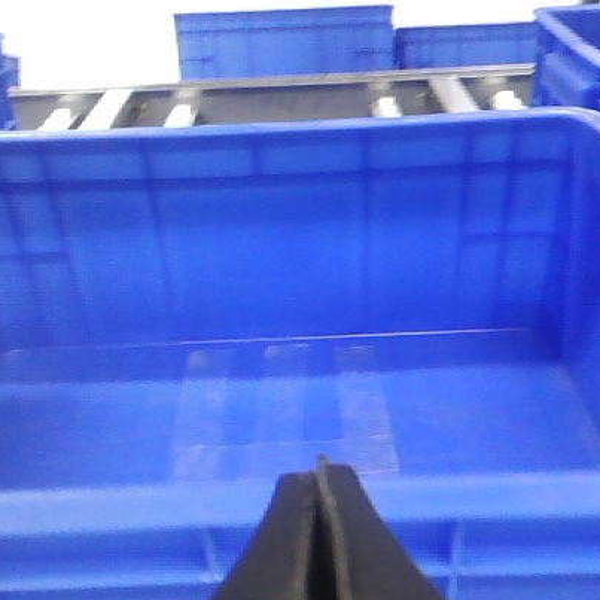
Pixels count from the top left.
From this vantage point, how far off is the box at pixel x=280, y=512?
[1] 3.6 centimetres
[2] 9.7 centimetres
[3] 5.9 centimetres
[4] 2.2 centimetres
2
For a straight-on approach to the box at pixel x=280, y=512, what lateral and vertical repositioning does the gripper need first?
left 0.6 centimetres; up 1.4 centimetres
